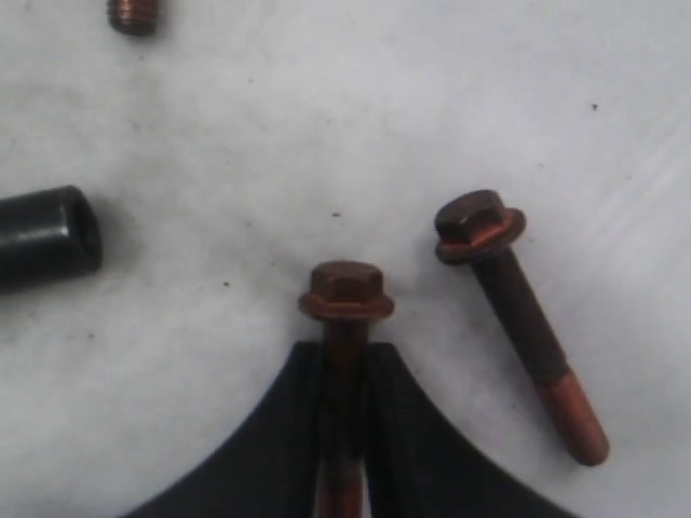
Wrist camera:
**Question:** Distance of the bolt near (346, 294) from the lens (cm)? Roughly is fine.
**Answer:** 11 cm or so.

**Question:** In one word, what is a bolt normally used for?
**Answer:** Fastening

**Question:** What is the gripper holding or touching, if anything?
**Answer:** The gripper appears to be holding a reddish-brown bolt between its dark fingers.

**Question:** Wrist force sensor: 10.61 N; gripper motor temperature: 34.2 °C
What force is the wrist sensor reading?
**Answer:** 10.61 N

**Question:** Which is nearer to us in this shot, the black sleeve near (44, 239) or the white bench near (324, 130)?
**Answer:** The black sleeve is in front.

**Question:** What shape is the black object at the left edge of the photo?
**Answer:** A hollow cylinder

